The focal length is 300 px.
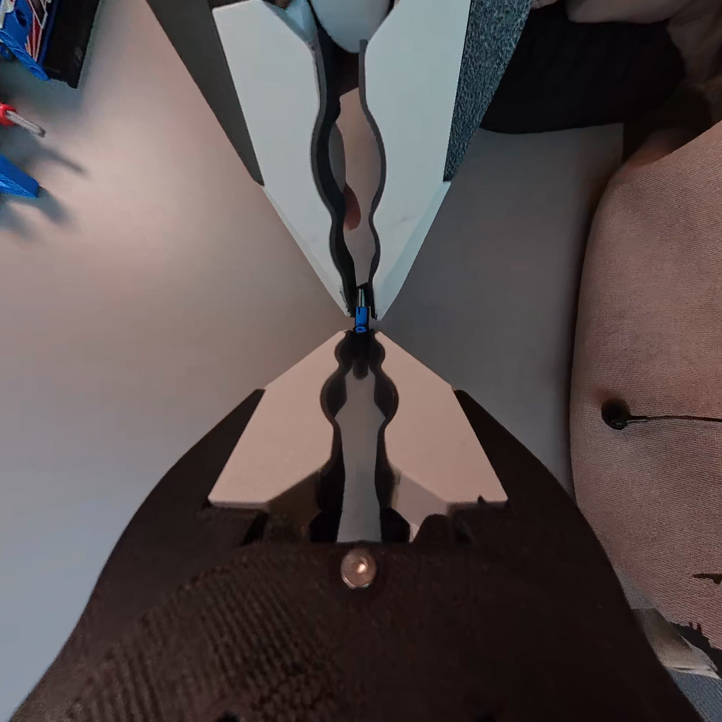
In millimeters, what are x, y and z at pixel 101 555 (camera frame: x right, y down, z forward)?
(-131, 98, 153)

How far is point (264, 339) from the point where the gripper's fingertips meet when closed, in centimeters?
5.8

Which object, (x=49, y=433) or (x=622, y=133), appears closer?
(x=49, y=433)

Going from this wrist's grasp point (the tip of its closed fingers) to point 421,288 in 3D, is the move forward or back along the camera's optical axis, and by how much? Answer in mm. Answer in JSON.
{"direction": "forward", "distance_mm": 36}

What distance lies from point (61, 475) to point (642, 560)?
0.298 metres

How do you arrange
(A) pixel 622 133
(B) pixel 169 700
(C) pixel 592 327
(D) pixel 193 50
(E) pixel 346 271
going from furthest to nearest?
(A) pixel 622 133 → (C) pixel 592 327 → (E) pixel 346 271 → (D) pixel 193 50 → (B) pixel 169 700

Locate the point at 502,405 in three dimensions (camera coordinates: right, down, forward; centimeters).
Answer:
(9.0, 2.9, 19.3)

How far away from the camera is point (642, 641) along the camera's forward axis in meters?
0.046

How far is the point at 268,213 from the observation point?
0.176 m

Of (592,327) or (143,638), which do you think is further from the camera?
(592,327)

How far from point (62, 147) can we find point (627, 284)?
31.8 centimetres

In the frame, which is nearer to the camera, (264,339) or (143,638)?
(143,638)

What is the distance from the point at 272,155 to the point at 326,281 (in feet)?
0.156

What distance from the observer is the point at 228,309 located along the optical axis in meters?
0.170

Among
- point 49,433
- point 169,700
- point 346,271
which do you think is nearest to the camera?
point 169,700

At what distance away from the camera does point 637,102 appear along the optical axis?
207mm

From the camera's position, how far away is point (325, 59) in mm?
83

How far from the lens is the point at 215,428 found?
0.081 m

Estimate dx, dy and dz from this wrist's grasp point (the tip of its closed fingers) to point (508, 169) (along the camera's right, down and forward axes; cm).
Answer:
(9.9, -11.4, 5.0)

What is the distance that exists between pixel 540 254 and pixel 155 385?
0.248 metres

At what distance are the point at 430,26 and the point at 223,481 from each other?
4.67 inches

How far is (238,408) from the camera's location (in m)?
0.088

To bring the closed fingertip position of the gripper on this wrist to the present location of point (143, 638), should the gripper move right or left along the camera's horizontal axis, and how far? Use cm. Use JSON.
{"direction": "left", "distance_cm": 3.1}

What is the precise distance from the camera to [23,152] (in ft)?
0.514

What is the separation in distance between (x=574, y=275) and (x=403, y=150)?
0.576 feet

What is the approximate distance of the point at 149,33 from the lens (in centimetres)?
17.0

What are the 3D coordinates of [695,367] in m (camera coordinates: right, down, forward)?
(0.159, 0.003, 0.144)
